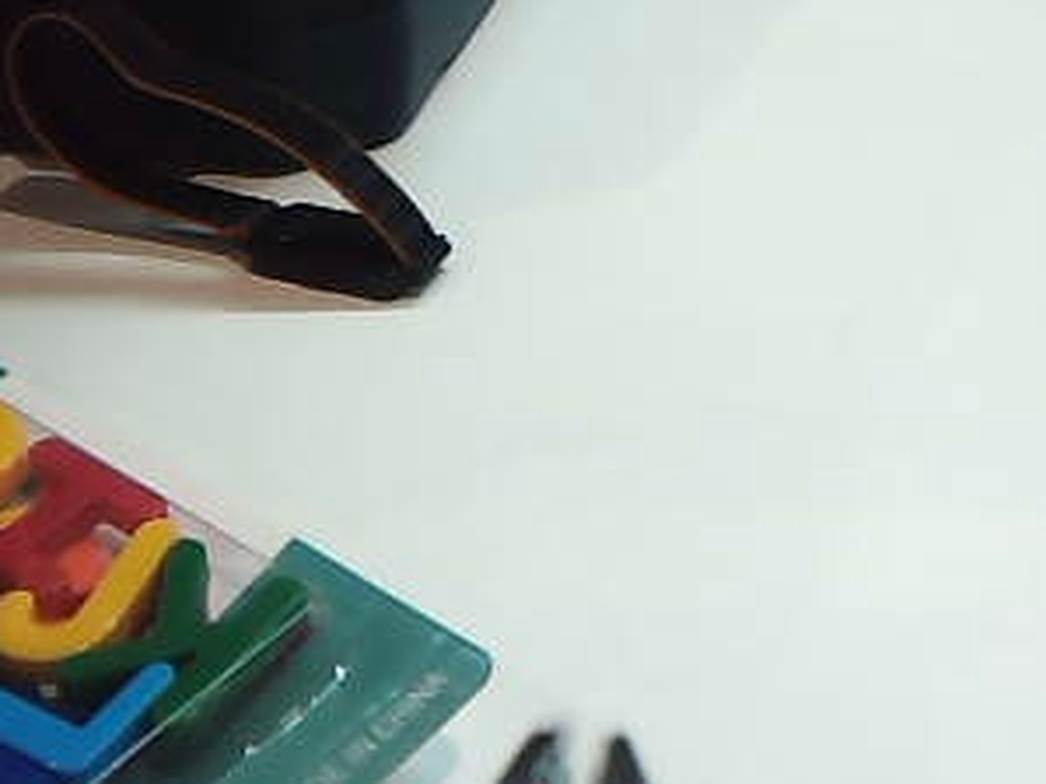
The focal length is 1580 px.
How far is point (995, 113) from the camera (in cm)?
46.9
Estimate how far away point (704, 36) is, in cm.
51.2
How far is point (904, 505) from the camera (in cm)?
32.8
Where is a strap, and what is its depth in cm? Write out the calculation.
Position in the image: (96, 75)
Endpoints: (12, 42), (433, 271)
Size in the image = √((433 − 12)² + (271 − 42)²) = 479 px
True size ≈ 12.0 cm
Distance = focal length × true size / size in the image = 1580 × 12.0 / 479 = 39.6 cm
